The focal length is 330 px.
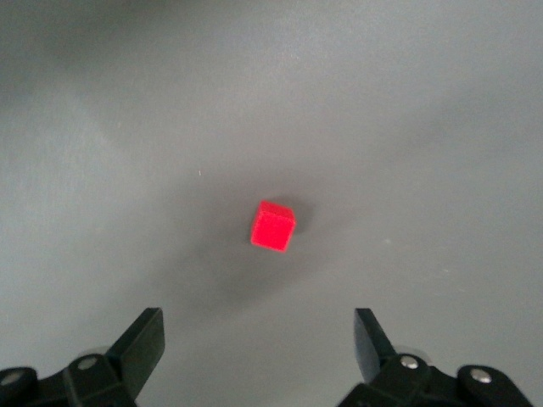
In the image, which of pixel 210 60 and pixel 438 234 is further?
pixel 438 234

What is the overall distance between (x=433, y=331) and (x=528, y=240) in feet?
0.508

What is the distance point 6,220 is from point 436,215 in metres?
0.456

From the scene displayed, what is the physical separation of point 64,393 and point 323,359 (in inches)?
14.44

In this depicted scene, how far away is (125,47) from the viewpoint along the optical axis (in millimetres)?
293

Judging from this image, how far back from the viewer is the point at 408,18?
0.983ft

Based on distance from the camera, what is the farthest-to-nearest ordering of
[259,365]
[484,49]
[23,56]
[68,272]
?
[259,365], [68,272], [484,49], [23,56]

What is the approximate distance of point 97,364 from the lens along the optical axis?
0.106 m

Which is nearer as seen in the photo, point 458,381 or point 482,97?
point 458,381

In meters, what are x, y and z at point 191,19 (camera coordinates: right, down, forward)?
(-0.073, -0.164, 0.289)

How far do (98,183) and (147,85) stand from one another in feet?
0.361

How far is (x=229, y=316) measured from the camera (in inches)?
15.18

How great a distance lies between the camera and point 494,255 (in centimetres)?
38.4

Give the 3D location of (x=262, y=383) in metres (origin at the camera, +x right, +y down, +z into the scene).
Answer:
(-0.014, 0.230, 0.420)

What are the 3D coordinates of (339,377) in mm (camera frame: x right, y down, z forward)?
(86, 226, 425)

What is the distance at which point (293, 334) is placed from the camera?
40.0 centimetres

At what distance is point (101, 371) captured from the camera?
102 mm

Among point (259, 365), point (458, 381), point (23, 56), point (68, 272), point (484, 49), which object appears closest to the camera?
point (458, 381)

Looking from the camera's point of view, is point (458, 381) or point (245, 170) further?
point (245, 170)

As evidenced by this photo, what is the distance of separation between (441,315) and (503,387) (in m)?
0.357

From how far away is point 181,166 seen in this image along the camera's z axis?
32.9 cm

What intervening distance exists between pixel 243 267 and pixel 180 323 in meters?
0.105

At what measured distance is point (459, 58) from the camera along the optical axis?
0.313m
